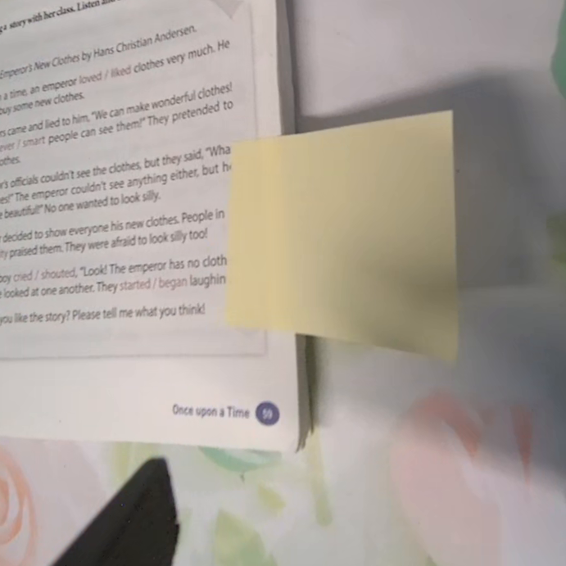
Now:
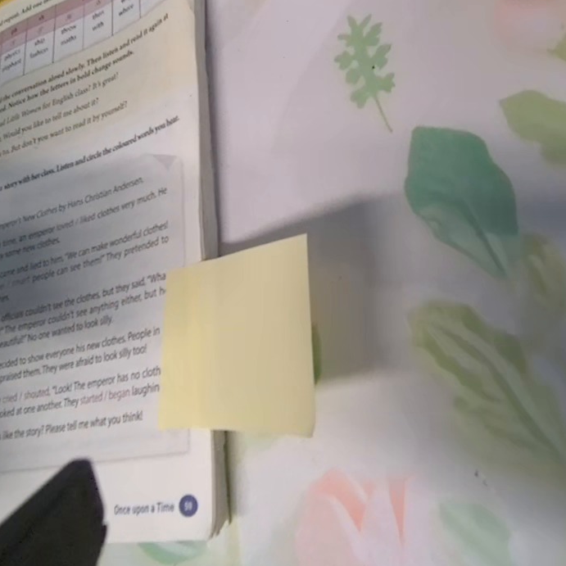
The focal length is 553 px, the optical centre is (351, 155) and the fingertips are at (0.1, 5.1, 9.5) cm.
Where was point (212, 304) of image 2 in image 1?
[295, 190]
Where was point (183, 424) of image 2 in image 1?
[259, 324]
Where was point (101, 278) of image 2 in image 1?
[141, 146]
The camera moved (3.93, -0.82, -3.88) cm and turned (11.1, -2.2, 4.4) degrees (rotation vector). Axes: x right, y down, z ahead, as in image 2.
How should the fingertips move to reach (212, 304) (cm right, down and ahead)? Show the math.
Same point in image 1: (295, 190)
Lens distortion: small
Corrected for the turn = (295, 190) rotated by (-11.1, 2.2, -4.4) degrees = (322, 303)
Parallax in x = 322 - 212 = 110 px
Pixels from centre = 322 - 351 = -29 px
Depth = (focal length * move right - pixels from centre * move ahead) / parallax = (553 * 3.93 - (-29) * (-3.88)) / 110 = (2173.29 - 112.52) / 110 = 2060.77 / 110 = 18.7 cm
Right of the camera: about -4.7 cm
Down from the camera: about 4.7 cm
Offset = (right, down, depth) - fingertips = (-4.7, 4.7, 18.7) - (0.1, 5.1, 9.5) = (-4.8, -0.4, 9.2) cm
Would closing now pinch that exact spot? no
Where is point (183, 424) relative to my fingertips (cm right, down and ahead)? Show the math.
Same point in image 1: (259, 324)
Lens distortion: small
Corrected for the turn = (259, 324) rotated by (-11.1, 2.2, -4.4) degrees = (292, 455)
Parallax in x = 292 - 183 = 109 px
Pixels from centre = 292 - 351 = -59 px
Depth = (focal length * move right - pixels from centre * move ahead) / parallax = (553 * 3.93 - (-59) * (-3.88)) / 109 = (2173.29 - 228.92) / 109 = 1944.37 / 109 = 17.8 cm
Right of the camera: about -5.4 cm
Down from the camera: about 8.1 cm
Offset = (right, down, depth) - fingertips = (-5.4, 8.1, 17.8) - (0.1, 5.1, 9.5) = (-5.5, 3.0, 8.3) cm
Would closing now pinch that exact spot? no
